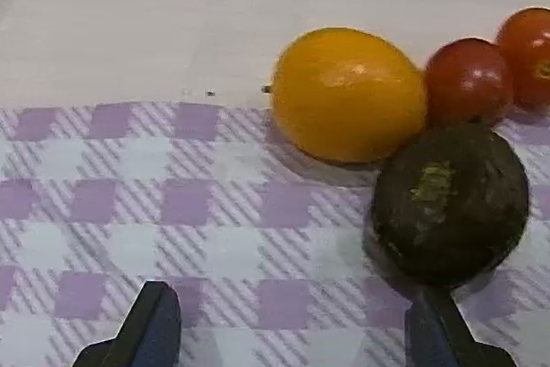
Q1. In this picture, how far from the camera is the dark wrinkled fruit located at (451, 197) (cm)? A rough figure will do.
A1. About 11 cm.

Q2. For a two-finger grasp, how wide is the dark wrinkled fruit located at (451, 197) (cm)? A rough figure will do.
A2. About 4 cm.

